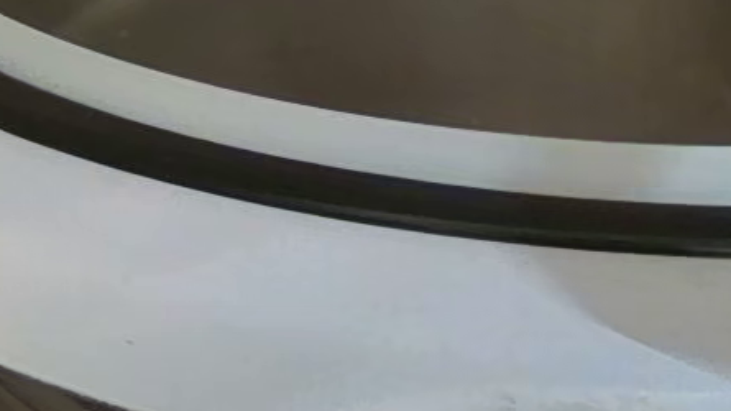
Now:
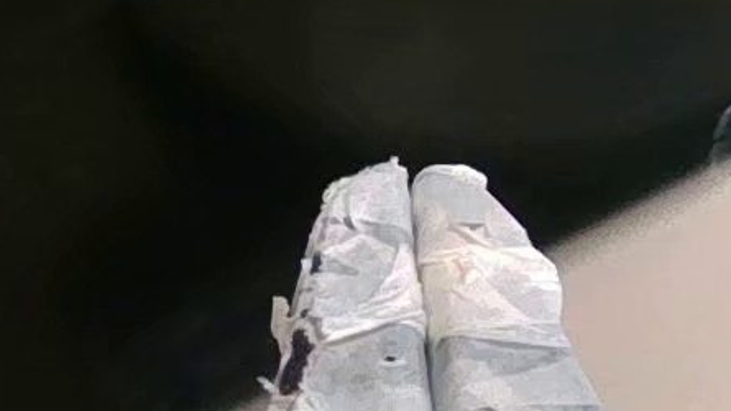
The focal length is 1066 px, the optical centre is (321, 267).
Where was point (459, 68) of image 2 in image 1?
out of view
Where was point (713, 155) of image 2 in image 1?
out of view
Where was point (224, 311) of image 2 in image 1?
out of view
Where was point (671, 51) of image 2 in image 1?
out of view
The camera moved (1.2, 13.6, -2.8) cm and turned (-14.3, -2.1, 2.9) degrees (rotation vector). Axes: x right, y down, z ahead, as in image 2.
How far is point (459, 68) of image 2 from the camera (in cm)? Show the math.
Same point in image 1: out of view, so can't triangulate
Depth ~ 25.6 cm
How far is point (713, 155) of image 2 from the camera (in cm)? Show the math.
Same point in image 1: out of view, so can't triangulate
Depth ~ 24.3 cm
